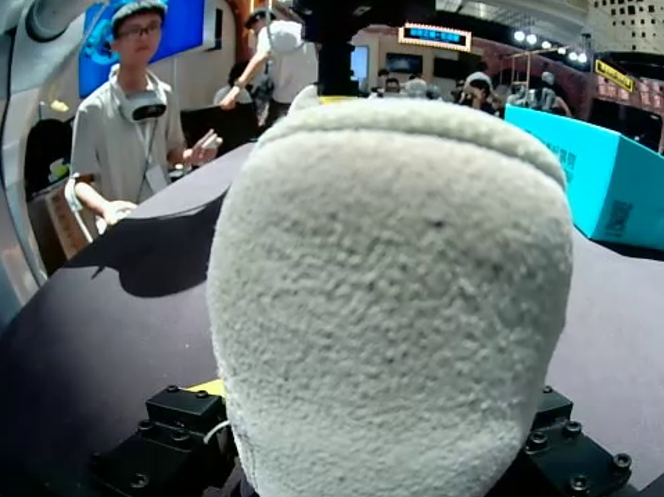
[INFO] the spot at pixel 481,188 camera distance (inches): 1.5
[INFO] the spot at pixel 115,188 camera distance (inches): 30.4
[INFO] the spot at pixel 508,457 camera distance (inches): 1.5
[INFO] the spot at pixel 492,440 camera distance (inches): 1.5
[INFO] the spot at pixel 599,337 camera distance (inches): 5.2
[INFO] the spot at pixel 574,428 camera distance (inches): 1.8
